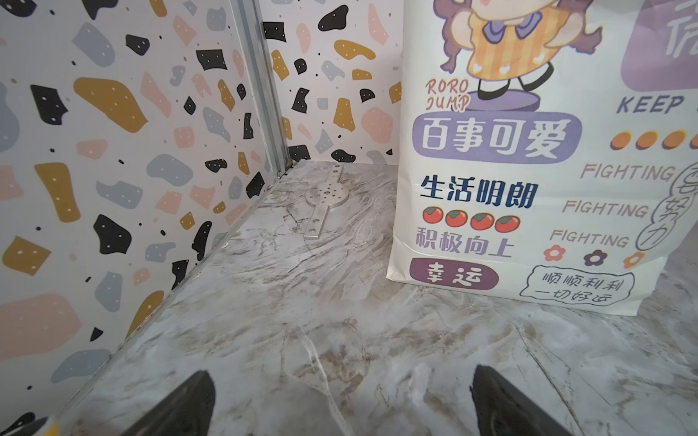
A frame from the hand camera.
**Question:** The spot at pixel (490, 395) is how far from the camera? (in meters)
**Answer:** 0.08 m

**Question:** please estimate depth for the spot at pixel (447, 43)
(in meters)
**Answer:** 0.16 m

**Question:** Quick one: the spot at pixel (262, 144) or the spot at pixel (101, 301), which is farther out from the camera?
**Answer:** the spot at pixel (262, 144)

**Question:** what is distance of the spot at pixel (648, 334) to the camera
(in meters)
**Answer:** 0.20 m

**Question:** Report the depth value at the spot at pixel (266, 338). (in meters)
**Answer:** 0.22 m

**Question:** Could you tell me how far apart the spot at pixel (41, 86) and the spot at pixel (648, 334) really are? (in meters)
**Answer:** 0.53 m

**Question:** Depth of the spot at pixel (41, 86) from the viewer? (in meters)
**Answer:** 0.22 m

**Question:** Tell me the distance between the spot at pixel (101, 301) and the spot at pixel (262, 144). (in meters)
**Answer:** 0.34 m

